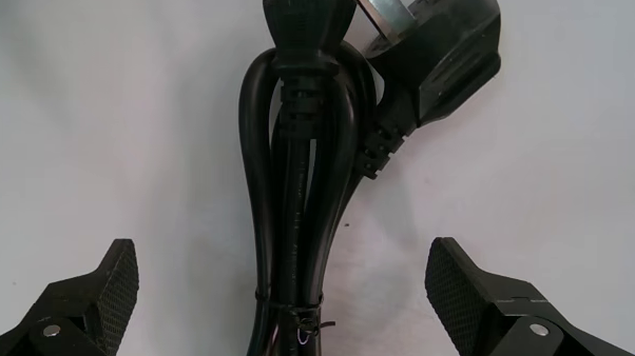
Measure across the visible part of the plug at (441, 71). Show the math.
Physical span ≈ 3.3 cm
Edges: (378, 72), (498, 71)
Span in pixels = √((498 - 378)² + (72 - 71)²) = 120 px
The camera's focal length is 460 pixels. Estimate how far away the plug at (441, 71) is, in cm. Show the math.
Distance from the camera = focal length × physical span / span in pixels = 460 × 3.3 / 120 = 12.7 cm
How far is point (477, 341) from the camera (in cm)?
12.2
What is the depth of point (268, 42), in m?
0.163
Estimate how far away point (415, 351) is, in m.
0.179
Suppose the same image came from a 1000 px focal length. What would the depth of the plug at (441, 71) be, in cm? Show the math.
Distance from the camera = focal length × physical span / span in pixels = 1000 × 3.3 / 120 = 27.5 cm
